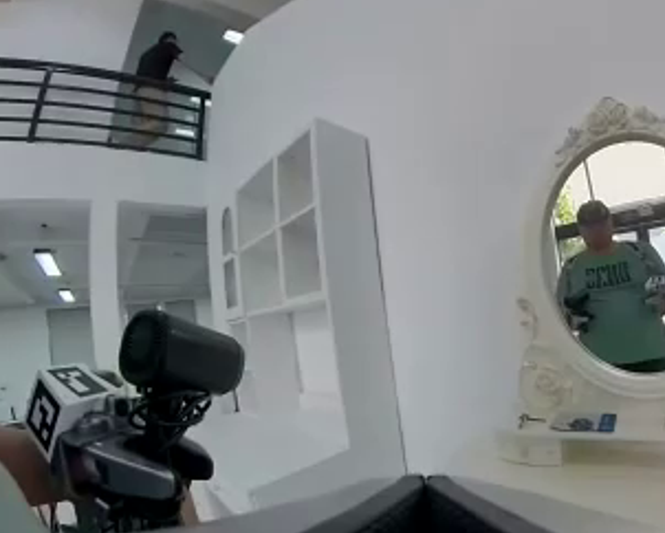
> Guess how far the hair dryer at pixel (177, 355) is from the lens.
29cm
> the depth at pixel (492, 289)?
85cm
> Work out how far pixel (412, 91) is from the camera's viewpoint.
113cm
